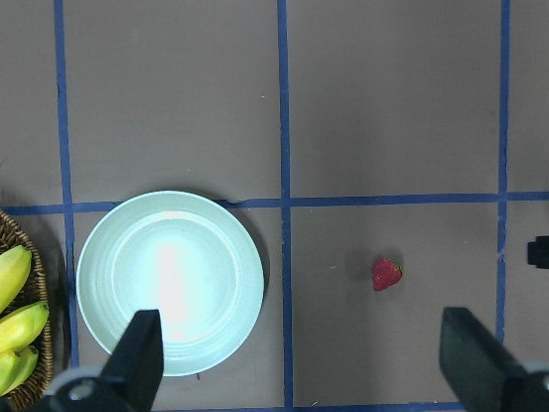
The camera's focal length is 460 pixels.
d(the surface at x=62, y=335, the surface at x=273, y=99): 35.1 cm
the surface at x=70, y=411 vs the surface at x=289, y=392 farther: the surface at x=289, y=392
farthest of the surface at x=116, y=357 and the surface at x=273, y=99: the surface at x=273, y=99
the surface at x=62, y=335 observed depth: 51.4 cm
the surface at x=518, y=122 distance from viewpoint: 50.9 cm
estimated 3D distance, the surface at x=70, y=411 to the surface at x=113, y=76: 46.1 cm
